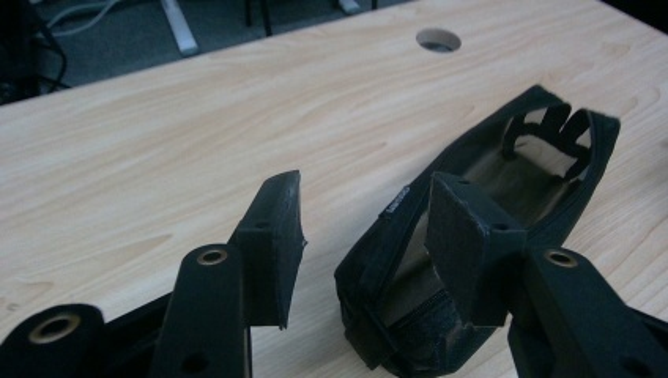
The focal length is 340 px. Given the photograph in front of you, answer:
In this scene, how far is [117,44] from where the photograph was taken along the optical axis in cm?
139.5

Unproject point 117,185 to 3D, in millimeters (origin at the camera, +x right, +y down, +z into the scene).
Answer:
(-162, -3, 253)

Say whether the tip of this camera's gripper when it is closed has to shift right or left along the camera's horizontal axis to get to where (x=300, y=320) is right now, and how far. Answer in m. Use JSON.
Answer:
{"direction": "left", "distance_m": 0.029}

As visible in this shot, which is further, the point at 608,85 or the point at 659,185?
the point at 608,85

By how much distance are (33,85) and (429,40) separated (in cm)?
145.2

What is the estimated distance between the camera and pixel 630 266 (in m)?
0.224

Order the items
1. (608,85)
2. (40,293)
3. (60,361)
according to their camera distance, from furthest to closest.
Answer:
(608,85)
(40,293)
(60,361)

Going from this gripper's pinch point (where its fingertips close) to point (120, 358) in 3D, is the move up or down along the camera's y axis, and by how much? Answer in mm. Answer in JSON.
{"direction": "down", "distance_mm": 22}

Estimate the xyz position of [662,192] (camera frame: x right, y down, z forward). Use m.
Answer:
(0.252, 0.003, 0.261)

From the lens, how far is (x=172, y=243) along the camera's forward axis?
227mm

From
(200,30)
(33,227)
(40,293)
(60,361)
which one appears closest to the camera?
(60,361)

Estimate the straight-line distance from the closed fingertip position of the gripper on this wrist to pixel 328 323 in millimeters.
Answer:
112

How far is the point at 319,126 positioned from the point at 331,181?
0.197 feet

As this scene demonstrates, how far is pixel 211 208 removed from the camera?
24.3 cm

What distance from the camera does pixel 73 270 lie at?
0.704 feet

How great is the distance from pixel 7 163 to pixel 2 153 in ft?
0.043

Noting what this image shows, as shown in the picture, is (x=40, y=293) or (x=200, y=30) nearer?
(x=40, y=293)

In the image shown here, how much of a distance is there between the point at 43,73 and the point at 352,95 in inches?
59.98

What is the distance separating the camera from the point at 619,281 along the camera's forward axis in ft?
0.714

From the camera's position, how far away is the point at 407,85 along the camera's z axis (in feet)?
1.080

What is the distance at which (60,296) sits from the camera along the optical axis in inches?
8.06

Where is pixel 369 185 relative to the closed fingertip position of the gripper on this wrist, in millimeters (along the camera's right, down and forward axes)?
(17, -11, 145)

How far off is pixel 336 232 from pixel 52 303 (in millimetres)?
177

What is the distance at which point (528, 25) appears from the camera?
39.7cm

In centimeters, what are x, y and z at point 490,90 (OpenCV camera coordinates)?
(15.0, -9.5, 32.7)

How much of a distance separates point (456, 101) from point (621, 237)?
165mm
